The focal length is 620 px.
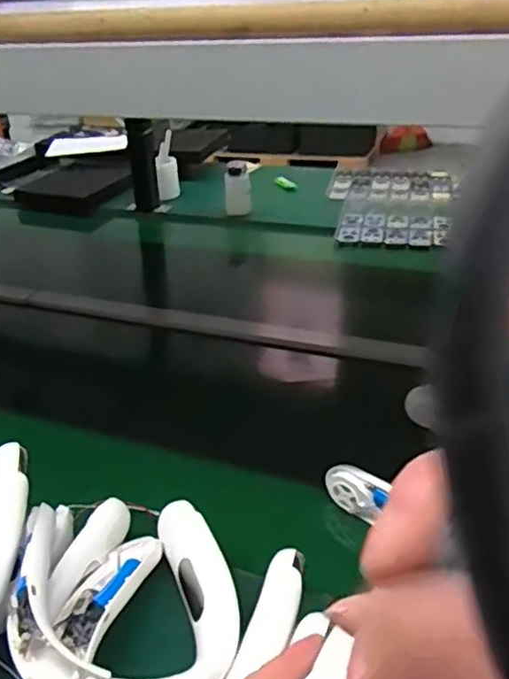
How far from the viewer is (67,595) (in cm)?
49.0

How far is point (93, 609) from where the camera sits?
448mm

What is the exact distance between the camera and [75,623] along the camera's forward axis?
1.460ft

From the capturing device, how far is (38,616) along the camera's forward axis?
40.5 centimetres

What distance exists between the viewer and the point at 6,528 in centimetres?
47.7
